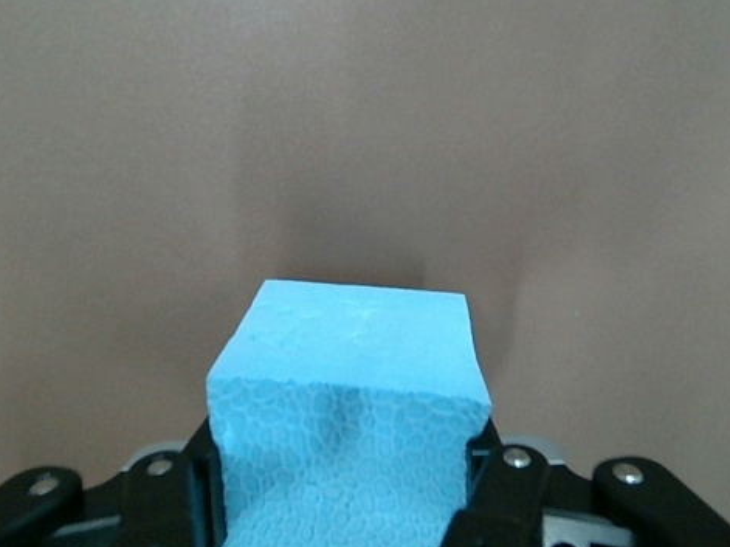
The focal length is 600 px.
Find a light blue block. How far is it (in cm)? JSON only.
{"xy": [349, 399], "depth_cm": 11.9}
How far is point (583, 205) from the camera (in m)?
0.18
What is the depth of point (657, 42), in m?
0.17
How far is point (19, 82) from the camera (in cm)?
17.5
